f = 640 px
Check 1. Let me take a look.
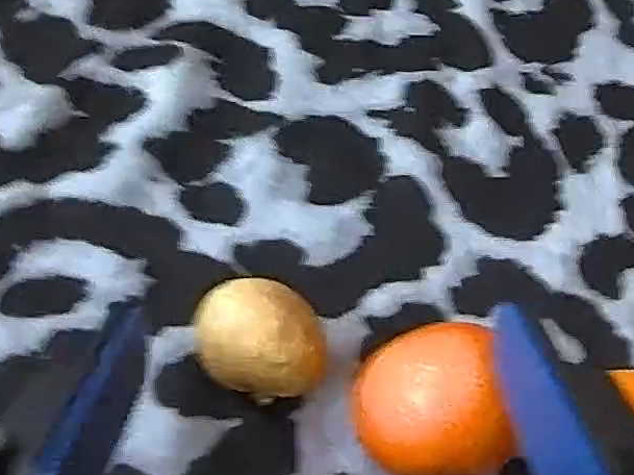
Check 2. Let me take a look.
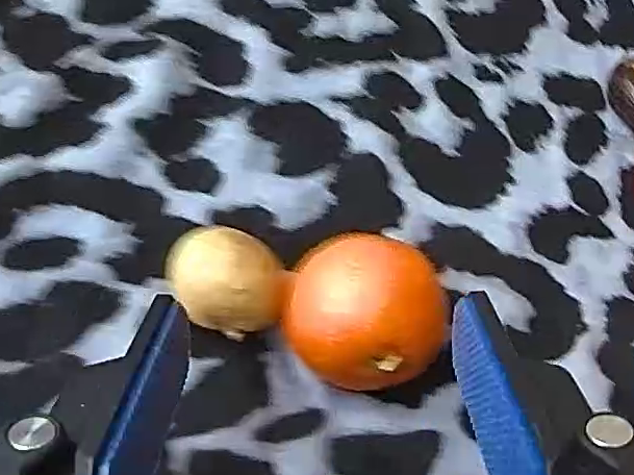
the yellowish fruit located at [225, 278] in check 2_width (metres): 0.031
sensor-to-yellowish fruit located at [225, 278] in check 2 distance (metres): 0.148
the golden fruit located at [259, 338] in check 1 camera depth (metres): 0.129
